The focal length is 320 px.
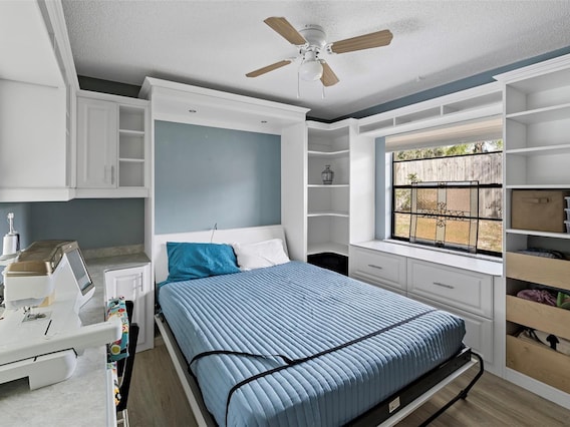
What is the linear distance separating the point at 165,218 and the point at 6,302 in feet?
7.74

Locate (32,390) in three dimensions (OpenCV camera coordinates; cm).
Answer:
(-77, 54, 99)

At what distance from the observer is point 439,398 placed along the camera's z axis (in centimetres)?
231

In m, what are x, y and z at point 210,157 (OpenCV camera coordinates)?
(-0.86, -0.64, 3.69)

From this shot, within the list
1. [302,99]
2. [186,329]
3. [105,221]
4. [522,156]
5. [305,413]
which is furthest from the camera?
[302,99]

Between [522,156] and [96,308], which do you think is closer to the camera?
[96,308]

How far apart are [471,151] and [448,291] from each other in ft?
4.92

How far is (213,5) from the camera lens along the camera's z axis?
1.94 meters

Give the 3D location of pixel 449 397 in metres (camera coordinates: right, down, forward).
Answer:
(1.20, 1.34, 2.32)

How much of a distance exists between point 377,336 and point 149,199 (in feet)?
7.80

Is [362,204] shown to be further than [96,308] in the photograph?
Yes

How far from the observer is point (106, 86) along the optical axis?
315 cm

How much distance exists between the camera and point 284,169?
419 cm

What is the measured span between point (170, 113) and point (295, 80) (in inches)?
53.5

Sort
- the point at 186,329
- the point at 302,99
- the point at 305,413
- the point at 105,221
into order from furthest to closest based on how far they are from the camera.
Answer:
the point at 302,99 > the point at 105,221 > the point at 186,329 > the point at 305,413

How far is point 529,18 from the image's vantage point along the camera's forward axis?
80.9 inches

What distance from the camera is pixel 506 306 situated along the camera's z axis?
248 centimetres

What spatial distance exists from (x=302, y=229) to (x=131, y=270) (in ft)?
6.32

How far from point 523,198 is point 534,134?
622 millimetres

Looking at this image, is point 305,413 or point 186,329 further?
point 186,329

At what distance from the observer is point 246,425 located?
1.33 metres

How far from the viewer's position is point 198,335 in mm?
2005

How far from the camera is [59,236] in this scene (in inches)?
115
